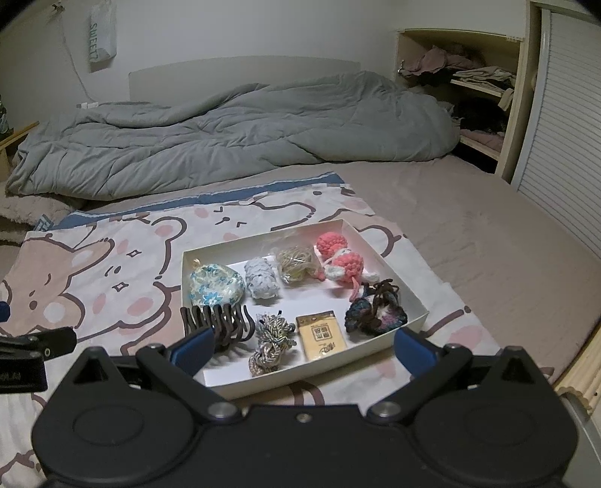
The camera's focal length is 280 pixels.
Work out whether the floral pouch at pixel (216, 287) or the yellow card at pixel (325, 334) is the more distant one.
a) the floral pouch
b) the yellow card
a) the floral pouch
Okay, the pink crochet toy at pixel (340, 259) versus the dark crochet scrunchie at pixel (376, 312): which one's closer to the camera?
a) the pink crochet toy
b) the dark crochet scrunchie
b) the dark crochet scrunchie
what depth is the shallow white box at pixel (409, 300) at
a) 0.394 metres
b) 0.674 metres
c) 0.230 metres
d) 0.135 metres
a) 0.394 metres
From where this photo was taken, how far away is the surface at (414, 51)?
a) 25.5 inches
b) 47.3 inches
b) 47.3 inches
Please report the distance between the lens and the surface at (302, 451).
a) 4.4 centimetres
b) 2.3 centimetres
a) 4.4 centimetres
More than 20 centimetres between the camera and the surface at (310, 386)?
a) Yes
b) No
a) Yes
